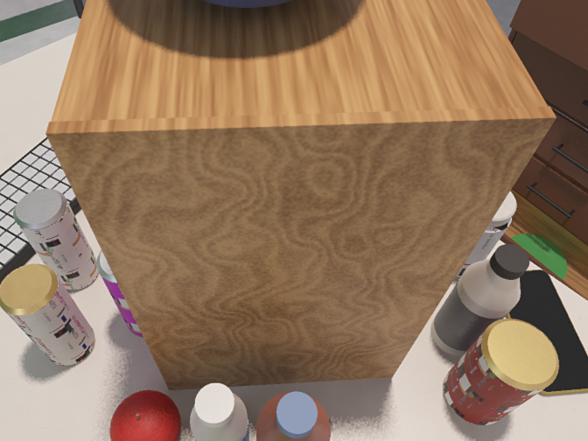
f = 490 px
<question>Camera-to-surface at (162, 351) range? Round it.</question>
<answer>0.44 m</answer>
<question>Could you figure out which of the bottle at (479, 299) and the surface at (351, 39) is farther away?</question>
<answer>the bottle at (479, 299)</answer>
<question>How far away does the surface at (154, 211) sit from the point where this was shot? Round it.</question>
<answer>0.27 m</answer>
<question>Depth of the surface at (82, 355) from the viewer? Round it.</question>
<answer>0.53 m</answer>
